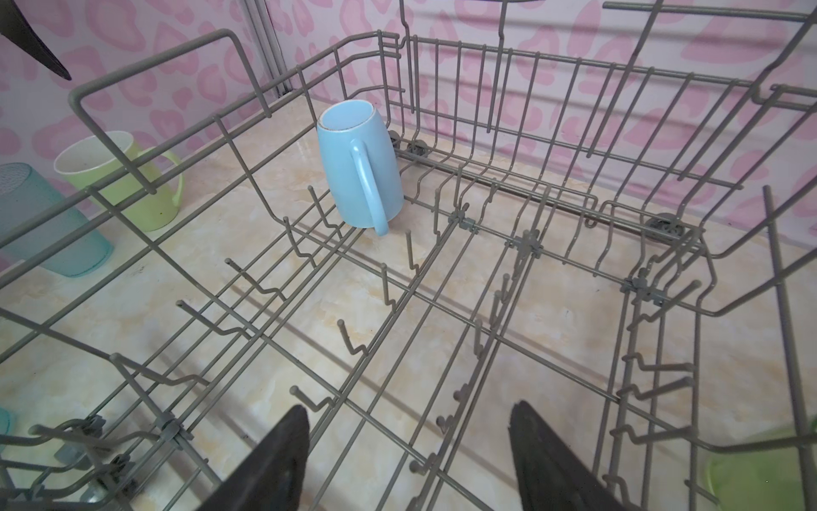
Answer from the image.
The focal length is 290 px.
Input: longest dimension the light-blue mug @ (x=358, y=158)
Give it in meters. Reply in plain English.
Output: Measured along its longest side, the light-blue mug @ (x=358, y=158) is about 0.129 meters.
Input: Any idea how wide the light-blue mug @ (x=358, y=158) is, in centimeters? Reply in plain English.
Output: The physical width of the light-blue mug @ (x=358, y=158) comes out to 7.3 centimeters.
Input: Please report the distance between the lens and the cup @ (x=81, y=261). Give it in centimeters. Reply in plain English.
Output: The cup @ (x=81, y=261) is at a depth of 35.8 centimeters.
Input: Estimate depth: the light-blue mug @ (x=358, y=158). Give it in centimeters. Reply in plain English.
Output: The camera sees the light-blue mug @ (x=358, y=158) at a depth of 26.3 centimeters.
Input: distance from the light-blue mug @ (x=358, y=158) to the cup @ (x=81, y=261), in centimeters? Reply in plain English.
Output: From the light-blue mug @ (x=358, y=158) to the cup @ (x=81, y=261) it is 38.7 centimeters.
